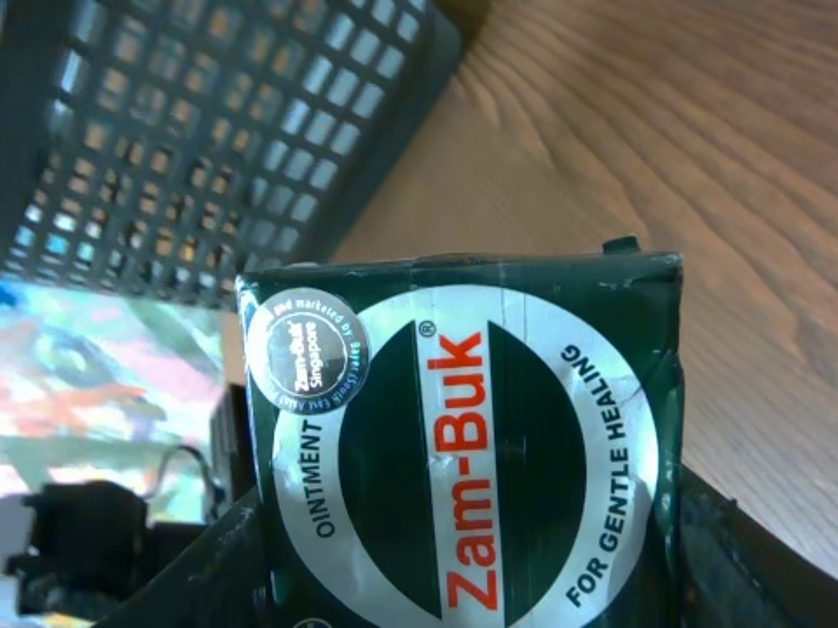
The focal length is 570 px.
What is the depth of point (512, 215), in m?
0.342
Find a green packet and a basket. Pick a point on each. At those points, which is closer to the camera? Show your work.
Green packet: pixel (467, 377), depth ≈ 7.6 cm
Basket: pixel (171, 159), depth ≈ 42.0 cm
Depths: 7.6 < 42.0
Closer to the camera: green packet
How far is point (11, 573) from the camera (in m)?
0.372
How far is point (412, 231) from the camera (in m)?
0.433
